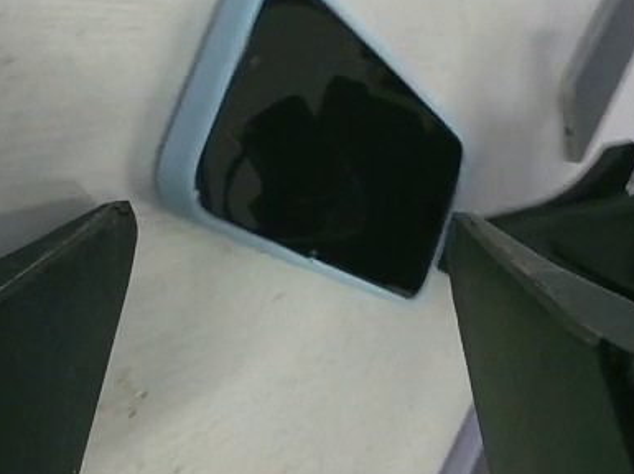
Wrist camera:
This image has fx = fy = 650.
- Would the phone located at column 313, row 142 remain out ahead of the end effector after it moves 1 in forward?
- Yes
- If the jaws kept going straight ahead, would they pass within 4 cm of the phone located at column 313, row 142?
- Yes
